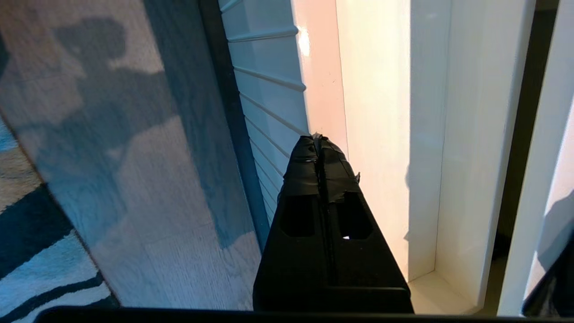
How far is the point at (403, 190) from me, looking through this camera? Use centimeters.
31.9
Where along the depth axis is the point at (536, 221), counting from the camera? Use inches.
8.5
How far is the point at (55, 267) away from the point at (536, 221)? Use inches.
26.0
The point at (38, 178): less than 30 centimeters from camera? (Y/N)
N
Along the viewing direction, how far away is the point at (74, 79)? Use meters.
0.413
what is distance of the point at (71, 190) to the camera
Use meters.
0.461
